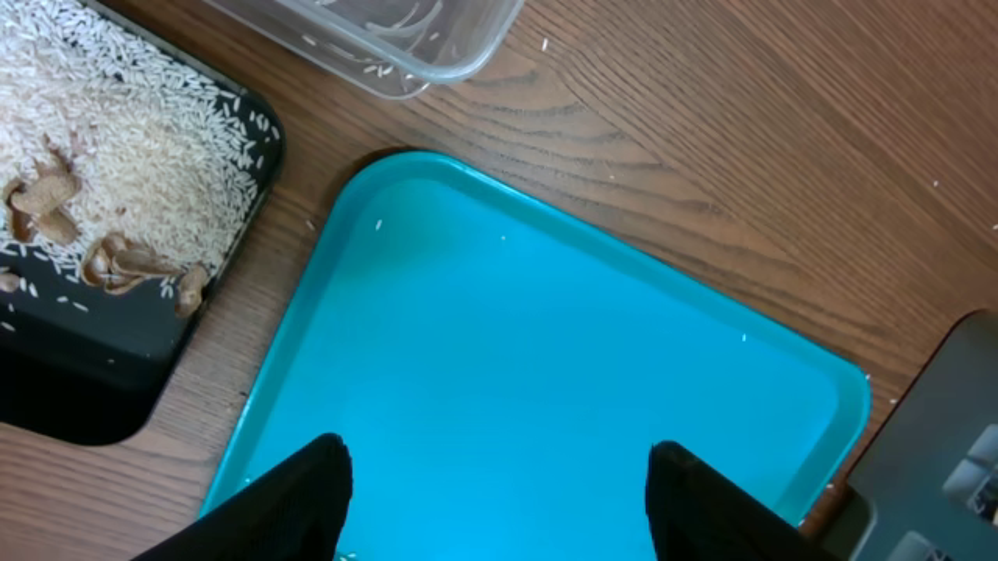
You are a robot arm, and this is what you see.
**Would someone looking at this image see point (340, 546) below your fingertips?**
yep

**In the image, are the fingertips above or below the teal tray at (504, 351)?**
below

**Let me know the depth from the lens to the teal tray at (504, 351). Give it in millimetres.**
311 mm

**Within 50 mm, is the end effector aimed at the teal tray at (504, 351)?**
nope

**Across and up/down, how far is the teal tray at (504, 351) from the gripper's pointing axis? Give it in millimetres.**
3 mm to the right, 103 mm down

